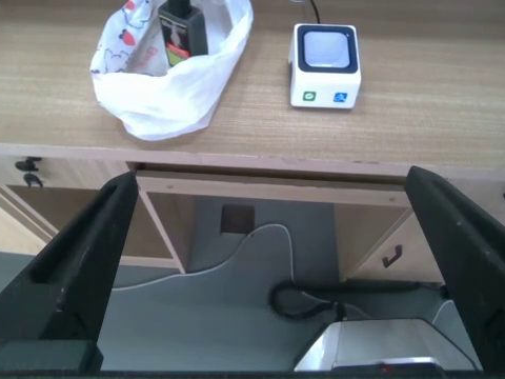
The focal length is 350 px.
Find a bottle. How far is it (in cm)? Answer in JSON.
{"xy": [182, 19], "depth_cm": 47.1}
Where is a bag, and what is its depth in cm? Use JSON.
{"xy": [161, 98], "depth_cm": 43.3}
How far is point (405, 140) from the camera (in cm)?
49.8
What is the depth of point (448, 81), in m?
0.559
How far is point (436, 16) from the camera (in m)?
0.650
